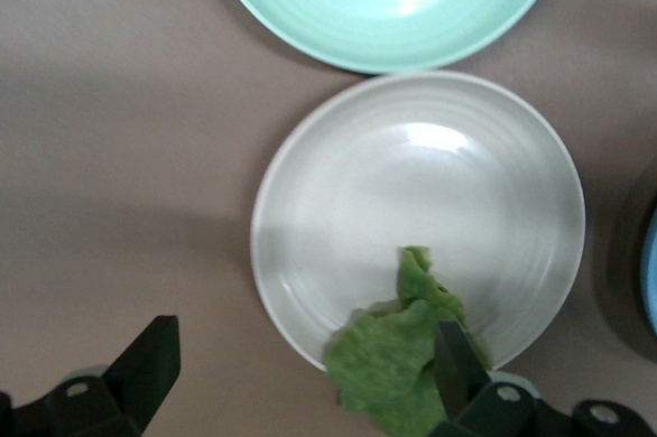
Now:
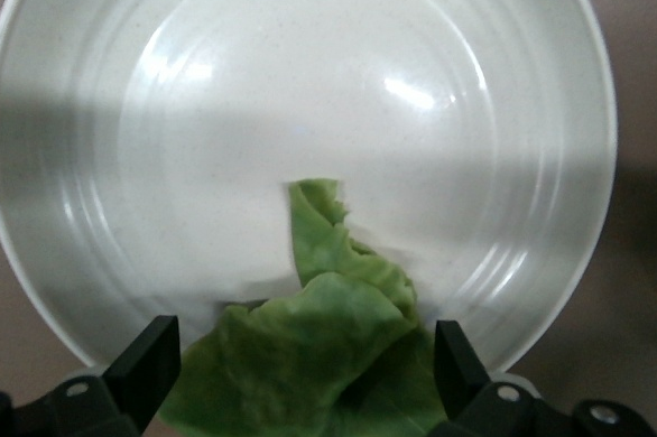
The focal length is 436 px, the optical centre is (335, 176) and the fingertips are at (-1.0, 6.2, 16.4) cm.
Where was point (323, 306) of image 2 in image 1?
[417, 318]
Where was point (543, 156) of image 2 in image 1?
[544, 240]
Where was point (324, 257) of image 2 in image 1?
[418, 290]
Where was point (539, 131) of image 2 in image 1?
[543, 225]
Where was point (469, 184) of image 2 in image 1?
[500, 251]
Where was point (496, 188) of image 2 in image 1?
[515, 256]
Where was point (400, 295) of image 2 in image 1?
[460, 313]
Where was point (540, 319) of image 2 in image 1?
[538, 328]
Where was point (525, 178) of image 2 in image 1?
[531, 252]
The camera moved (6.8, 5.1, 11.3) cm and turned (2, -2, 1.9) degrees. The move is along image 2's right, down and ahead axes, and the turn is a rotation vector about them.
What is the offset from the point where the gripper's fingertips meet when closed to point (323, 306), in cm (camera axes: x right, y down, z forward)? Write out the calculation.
In image 1: (417, 318)
Lens distortion: small
With the camera's turn undone = (417, 318) rotated by (-2, 2, -1.9) degrees = (439, 333)
Parallax in x = 439 - 323 = 116 px
Pixels from centre = 439 - 335 = 104 px
Depth = (focal length * move right - pixels from centre * move ahead) / parallax = (436 * 6.8 - 104 * 11.3) / 116 = (2964.8 - 1175.2) / 116 = 1789.6 / 116 = 15.4 cm
Right of the camera = (x - centre x) * depth / focal length = (323 - 335) * 15.4 / 436 = -0.4 cm
Down from the camera = (y - centre y) * depth / focal length = (306 - 176) * 15.4 / 436 = 4.6 cm
From the fingertips = (right, down, depth) - fingertips = (-0.4, 4.6, 15.4) - (-1.0, 6.2, 16.4) = (0.6, -1.6, -1.0) cm
Between the fingers? maybe
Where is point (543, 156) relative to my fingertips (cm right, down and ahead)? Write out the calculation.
In image 1: (544, 240)
Lens distortion: small
With the camera's turn undone = (544, 240) rotated by (-2, 2, -1.9) degrees = (567, 250)
Parallax in y = 250 - 156 = 94 px
Pixels from centre = 250 - 176 = 74 px
Depth = (focal length * move down - pixels from centre * move ahead) / parallax = (436 * 5.1 - 74 * 11.3) / 94 = (2223.6 - 836.2) / 94 = 1387.4 / 94 = 14.8 cm
Right of the camera = (x - centre x) * depth / focal length = (543 - 335) * 14.8 / 436 = 7.1 cm
Down from the camera = (y - centre y) * depth / focal length = (156 - 176) * 14.8 / 436 = -0.7 cm
From the fingertips = (right, down, depth) - fingertips = (7.1, -0.7, 14.8) - (-1.0, 6.2, 16.4) = (8.1, -6.9, -1.6) cm
Between the fingers? no
